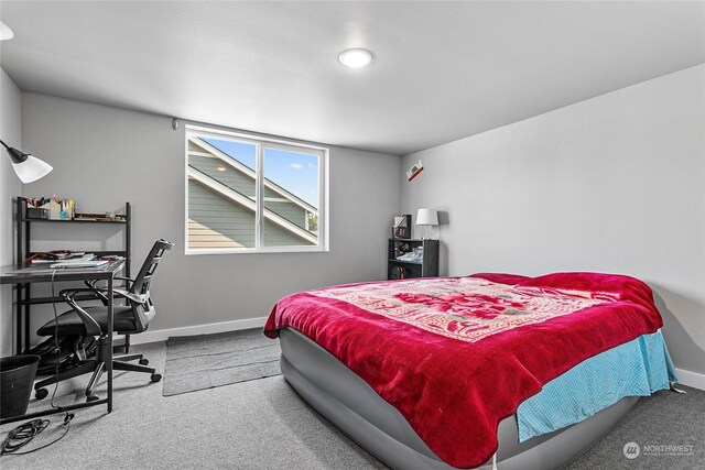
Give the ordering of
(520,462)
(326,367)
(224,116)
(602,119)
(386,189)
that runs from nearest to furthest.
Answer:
1. (520,462)
2. (326,367)
3. (602,119)
4. (224,116)
5. (386,189)

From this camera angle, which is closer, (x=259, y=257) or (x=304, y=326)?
(x=304, y=326)

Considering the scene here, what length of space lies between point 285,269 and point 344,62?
9.00ft

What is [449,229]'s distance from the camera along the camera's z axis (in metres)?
4.67

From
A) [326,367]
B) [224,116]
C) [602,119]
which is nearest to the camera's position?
[326,367]

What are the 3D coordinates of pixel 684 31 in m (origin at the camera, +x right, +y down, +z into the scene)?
(2.05, -1.26, 2.18)

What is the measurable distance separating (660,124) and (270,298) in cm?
420

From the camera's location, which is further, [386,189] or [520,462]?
[386,189]

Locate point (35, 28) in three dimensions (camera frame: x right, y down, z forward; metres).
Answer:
(-1.96, -1.28, 2.19)

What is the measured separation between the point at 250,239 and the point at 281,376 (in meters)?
2.13

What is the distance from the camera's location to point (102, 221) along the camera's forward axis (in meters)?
3.22

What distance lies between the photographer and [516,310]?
2.16m

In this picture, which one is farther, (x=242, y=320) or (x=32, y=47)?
(x=242, y=320)

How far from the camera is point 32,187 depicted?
10.3ft

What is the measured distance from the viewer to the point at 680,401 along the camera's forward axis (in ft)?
7.89

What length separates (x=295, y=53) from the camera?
8.07 feet

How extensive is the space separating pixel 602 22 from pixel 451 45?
859mm

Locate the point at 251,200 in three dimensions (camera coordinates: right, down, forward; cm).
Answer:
(-128, -43, 448)

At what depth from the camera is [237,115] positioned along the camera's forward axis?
12.1 feet

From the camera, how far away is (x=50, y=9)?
2.01 metres

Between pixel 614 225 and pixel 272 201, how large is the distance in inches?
145

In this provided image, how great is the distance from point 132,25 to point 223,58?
1.84ft

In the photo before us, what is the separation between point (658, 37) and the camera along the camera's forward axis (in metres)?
2.25
